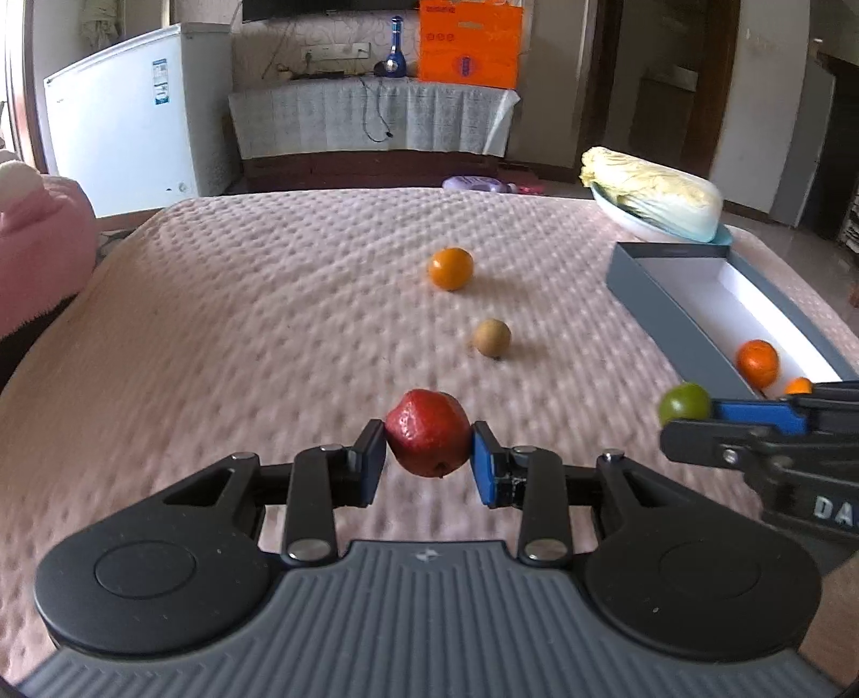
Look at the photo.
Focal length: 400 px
Input: Could you say which is larger in real life, the brown fruit @ (492, 339) or the orange @ (451, 269)?
Output: The orange.
Input: The red fruit @ (428, 441) stays put while the brown fruit @ (492, 339) is moved to it. Is that move closer to the camera or farther from the camera?
Output: Closer.
Input: In comparison with the pink cloth @ (242, 333), is the brown fruit @ (492, 339) positioned left or right in the photo?
Output: Right.
Input: In the image, going from the orange @ (451, 269) to the red fruit @ (428, 441), is the direction up or down?
Output: Down.
Input: Given that the pink cloth @ (242, 333) won't move, must the red fruit @ (428, 441) go left or right to reach it?
Output: Left.
